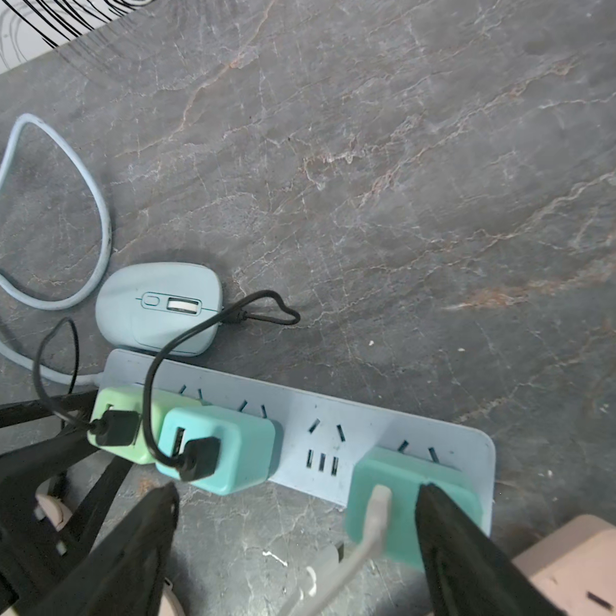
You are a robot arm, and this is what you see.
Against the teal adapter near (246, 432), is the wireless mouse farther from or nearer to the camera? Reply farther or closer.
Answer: Farther.
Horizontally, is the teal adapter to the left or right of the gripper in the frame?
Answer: Left.
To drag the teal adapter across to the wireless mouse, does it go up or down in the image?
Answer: Up.
